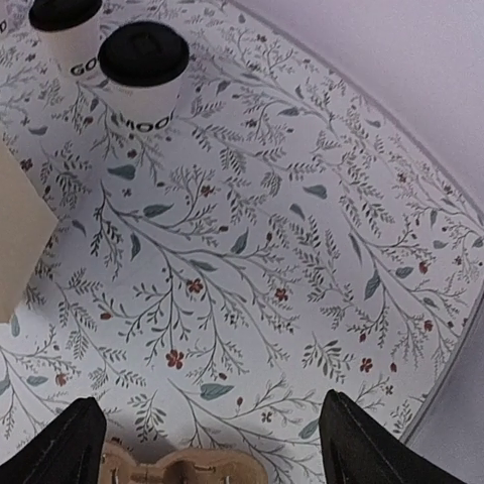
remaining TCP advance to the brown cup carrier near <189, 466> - 3.7in
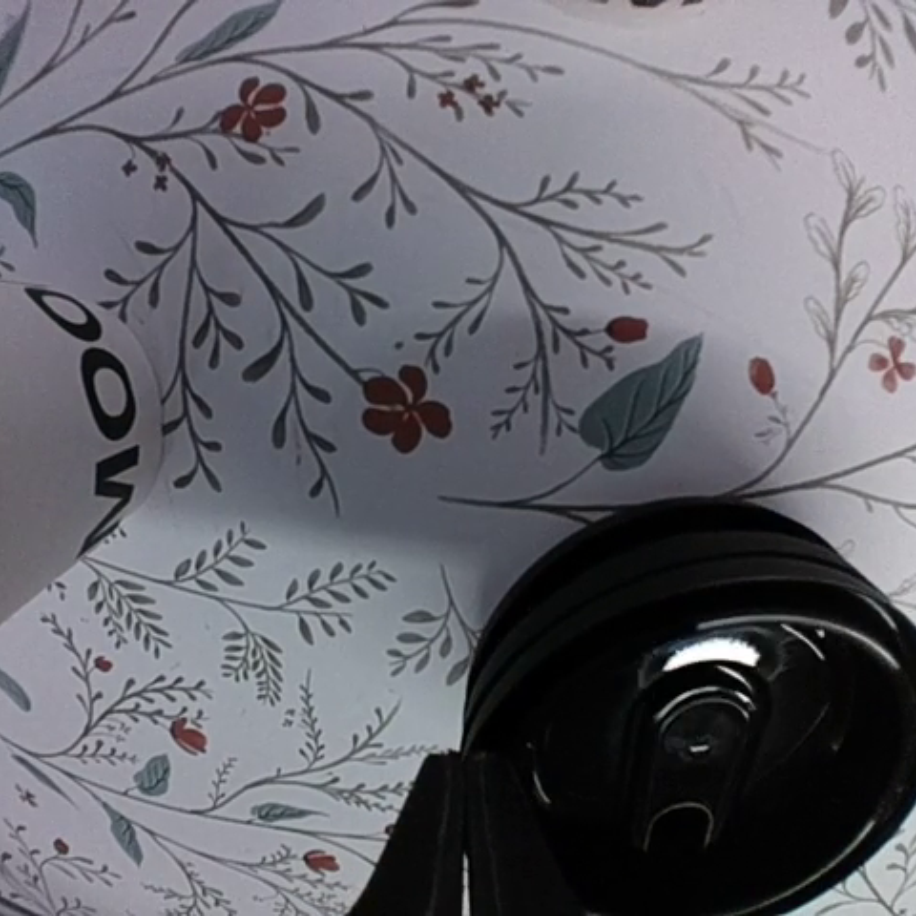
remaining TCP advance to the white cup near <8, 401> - 0.8in
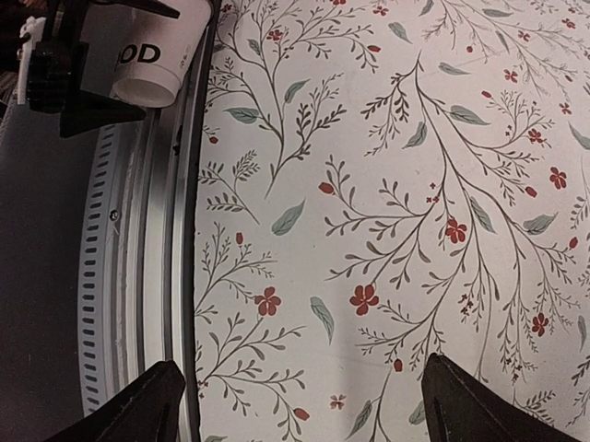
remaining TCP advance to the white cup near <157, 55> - 7.7in
